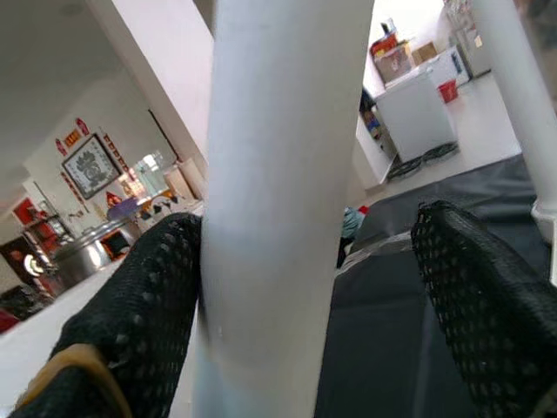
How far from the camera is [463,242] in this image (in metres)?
0.072

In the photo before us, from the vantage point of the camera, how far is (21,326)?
786mm

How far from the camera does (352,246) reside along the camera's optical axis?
0.557 metres

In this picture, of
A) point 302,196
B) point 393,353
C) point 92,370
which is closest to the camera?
point 92,370

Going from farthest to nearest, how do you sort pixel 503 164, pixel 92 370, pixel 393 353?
pixel 503 164
pixel 393 353
pixel 92 370

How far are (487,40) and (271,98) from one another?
1.042 feet

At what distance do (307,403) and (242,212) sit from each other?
0.051m

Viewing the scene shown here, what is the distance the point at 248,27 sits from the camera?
7.0cm

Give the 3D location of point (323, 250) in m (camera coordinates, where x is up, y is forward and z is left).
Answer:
(-0.011, 0.081, -0.010)

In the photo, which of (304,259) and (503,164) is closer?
(304,259)

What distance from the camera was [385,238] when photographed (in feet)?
1.703

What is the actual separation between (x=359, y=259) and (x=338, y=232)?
1.422 feet

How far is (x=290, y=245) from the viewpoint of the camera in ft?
0.250

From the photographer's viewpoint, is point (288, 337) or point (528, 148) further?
point (528, 148)

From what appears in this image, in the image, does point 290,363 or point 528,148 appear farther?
point 528,148

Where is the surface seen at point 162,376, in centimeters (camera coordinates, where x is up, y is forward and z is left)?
(-3.2, 6.3, 2.1)

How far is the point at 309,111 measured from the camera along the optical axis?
0.234 feet

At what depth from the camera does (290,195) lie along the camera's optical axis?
0.074m

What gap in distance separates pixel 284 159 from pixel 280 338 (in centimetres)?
4.0

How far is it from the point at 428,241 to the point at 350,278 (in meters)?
0.395

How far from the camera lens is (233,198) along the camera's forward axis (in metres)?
0.076

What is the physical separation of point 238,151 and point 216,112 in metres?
0.011

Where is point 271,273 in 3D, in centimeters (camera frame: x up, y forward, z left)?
(-1.6, 7.6, 0.2)
